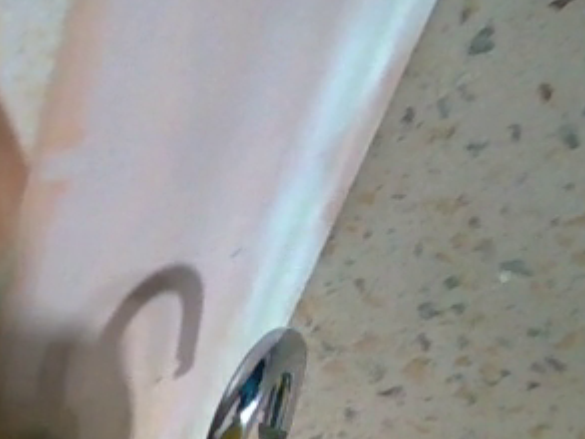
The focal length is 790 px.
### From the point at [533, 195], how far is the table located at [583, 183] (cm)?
My estimate is 0.7 cm.

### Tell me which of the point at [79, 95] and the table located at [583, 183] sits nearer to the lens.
The point at [79, 95] is closer.

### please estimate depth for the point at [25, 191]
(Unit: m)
About 0.071 m from the camera.

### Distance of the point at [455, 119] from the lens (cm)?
12.1 cm or so.

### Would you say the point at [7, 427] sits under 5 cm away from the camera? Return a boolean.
false

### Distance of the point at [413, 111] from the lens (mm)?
The depth is 125 mm.

